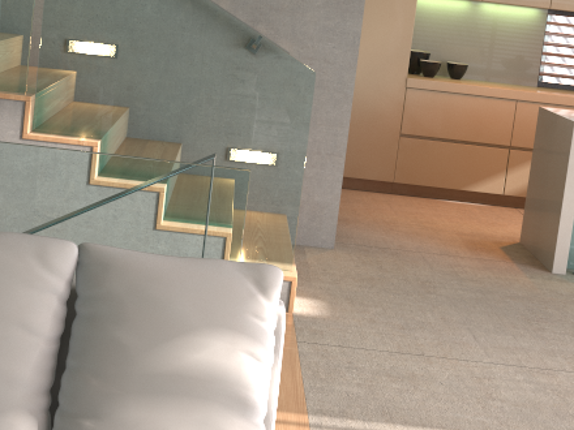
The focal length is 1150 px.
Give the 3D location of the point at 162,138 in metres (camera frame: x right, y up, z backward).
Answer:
(-0.57, 0.35, -5.28)

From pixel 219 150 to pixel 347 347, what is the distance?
1.07m

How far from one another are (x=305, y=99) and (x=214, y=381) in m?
2.90

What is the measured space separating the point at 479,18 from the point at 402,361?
493cm

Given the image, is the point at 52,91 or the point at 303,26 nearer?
the point at 52,91

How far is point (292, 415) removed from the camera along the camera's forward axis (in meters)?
4.14

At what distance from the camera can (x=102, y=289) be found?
8.39 feet

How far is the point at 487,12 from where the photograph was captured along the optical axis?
30.1 feet

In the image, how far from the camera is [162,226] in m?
3.20

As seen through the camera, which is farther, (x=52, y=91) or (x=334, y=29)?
(x=334, y=29)

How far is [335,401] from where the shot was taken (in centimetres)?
432

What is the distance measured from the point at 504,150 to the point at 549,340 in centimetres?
350

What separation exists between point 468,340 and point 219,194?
243 cm

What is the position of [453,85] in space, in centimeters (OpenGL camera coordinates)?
(125, 98, -865)

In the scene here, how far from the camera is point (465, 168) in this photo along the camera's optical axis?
880 centimetres

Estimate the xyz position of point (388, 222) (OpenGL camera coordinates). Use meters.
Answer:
(0.67, -0.04, -7.76)

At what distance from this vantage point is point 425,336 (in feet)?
17.3

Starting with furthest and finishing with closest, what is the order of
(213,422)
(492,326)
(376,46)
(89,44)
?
(376,46) > (492,326) > (89,44) > (213,422)

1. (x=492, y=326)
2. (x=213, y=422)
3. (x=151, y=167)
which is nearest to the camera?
(x=213, y=422)

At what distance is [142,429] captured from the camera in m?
2.50

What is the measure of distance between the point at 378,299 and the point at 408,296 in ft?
0.66

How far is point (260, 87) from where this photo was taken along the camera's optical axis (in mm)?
5247

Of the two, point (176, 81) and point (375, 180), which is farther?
point (375, 180)
